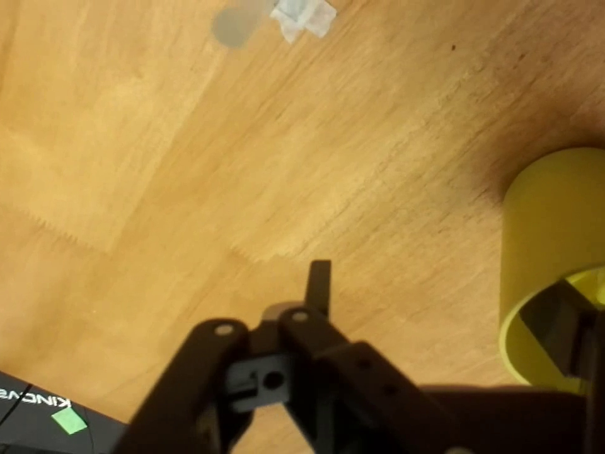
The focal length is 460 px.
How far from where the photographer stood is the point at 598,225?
138 millimetres

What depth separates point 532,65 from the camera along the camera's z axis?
0.570 feet

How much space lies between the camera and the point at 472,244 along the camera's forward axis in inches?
9.30

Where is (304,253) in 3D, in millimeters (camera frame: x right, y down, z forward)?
(1, 15, 264)

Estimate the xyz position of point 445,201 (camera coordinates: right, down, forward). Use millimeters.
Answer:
(70, -13, 222)

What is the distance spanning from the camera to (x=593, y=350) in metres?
0.096

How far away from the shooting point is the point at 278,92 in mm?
203

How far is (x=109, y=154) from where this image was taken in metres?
0.245

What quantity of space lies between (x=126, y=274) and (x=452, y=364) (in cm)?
22.2

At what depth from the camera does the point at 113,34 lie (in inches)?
7.95

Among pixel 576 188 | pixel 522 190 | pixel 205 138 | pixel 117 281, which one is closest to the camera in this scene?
pixel 576 188

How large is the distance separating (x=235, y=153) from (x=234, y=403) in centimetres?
14.0

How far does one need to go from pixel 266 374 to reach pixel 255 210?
0.467 ft

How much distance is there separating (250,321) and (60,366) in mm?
193

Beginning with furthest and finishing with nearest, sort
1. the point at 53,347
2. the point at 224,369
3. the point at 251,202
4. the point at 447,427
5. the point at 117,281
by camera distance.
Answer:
the point at 53,347 > the point at 117,281 > the point at 251,202 > the point at 224,369 > the point at 447,427

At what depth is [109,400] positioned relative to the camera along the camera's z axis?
426 mm

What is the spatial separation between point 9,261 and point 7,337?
3.92 inches

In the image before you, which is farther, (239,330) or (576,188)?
(576,188)

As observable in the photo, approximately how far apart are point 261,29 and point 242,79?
0.024 metres

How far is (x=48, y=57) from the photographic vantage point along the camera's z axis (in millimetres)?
215

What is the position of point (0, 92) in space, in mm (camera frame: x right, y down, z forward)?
(-142, -64, 233)

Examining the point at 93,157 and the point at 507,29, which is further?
the point at 93,157

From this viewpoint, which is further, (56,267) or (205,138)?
(56,267)
